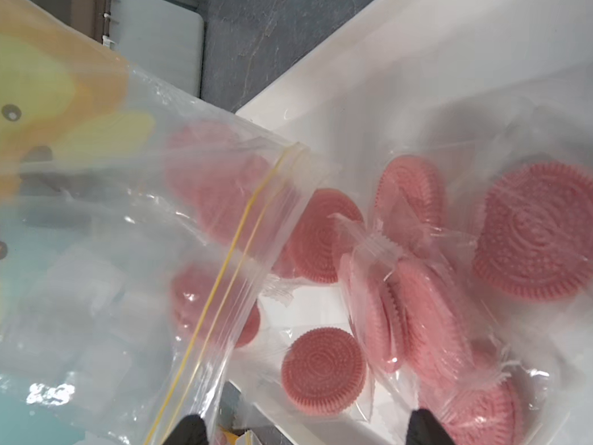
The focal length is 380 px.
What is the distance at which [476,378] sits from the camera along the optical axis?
134 mm

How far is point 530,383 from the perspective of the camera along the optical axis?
0.132m

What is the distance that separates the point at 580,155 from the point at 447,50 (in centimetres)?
7.7

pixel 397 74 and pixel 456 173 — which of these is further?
pixel 397 74

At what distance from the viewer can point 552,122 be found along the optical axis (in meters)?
0.131

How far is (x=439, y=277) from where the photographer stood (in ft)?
0.460

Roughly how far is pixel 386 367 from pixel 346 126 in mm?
141

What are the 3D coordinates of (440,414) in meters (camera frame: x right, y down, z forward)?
(0.055, 0.069, 0.145)

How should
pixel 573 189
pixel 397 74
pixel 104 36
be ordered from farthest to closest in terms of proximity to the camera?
pixel 104 36 > pixel 397 74 > pixel 573 189

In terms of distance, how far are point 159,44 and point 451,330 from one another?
0.553 metres

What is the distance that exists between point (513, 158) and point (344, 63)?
0.439ft

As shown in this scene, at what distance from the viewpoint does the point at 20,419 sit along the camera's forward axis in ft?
2.168

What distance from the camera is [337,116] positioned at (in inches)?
9.83

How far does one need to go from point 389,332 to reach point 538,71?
10.5 cm

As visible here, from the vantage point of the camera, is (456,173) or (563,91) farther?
(456,173)

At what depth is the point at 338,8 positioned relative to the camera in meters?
0.266

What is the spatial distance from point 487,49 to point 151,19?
1.695 ft

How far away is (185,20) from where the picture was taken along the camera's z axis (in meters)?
0.564

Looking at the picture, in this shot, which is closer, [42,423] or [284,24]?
[284,24]

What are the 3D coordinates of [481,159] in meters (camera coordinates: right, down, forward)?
(0.075, -0.024, 0.155)

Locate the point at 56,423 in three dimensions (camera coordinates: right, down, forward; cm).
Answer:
(-43.4, 33.8, 69.1)

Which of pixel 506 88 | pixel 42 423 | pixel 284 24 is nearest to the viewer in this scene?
pixel 506 88

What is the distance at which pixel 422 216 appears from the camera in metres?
0.154
